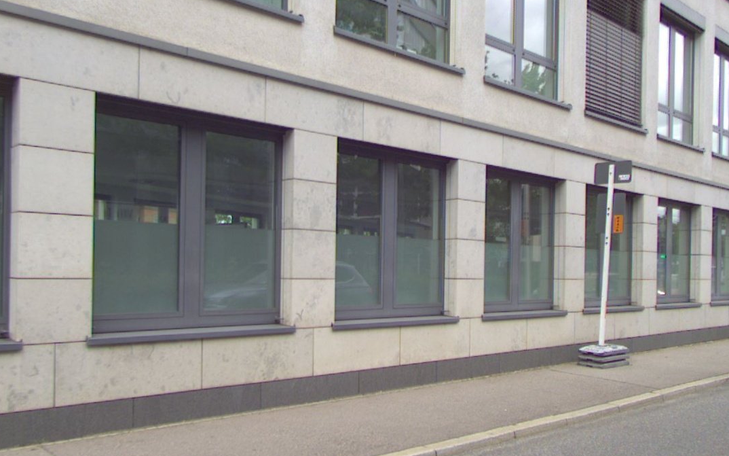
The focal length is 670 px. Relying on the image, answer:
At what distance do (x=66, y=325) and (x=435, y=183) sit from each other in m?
5.25

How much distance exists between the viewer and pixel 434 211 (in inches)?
357

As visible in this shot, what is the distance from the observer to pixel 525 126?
9927 millimetres

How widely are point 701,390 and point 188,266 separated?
6831mm

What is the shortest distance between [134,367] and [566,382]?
5464mm

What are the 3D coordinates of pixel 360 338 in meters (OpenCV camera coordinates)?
(-0.04, 1.21, 7.55)

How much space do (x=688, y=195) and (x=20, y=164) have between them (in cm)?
1262

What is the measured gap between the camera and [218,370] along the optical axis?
246 inches

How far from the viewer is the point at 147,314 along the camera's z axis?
236 inches

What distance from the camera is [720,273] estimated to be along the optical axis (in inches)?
613

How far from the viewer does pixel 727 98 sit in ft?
55.0

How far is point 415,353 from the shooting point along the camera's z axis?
8.15 m

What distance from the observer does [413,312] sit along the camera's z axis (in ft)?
27.7

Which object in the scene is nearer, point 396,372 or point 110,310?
point 110,310

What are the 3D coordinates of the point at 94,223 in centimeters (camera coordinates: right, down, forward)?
(-232, -4, 566)

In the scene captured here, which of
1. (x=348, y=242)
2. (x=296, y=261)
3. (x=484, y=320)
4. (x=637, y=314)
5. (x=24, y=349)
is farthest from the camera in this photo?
(x=637, y=314)

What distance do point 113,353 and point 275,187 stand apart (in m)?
2.45

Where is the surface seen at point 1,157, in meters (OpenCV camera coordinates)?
(-2.86, -0.54, 5.19)

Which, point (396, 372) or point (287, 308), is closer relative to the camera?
point (287, 308)

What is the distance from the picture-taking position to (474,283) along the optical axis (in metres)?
9.01

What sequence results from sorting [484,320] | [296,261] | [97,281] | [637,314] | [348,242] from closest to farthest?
[97,281] → [296,261] → [348,242] → [484,320] → [637,314]

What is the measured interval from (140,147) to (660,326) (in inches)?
384

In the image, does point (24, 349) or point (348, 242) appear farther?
point (348, 242)
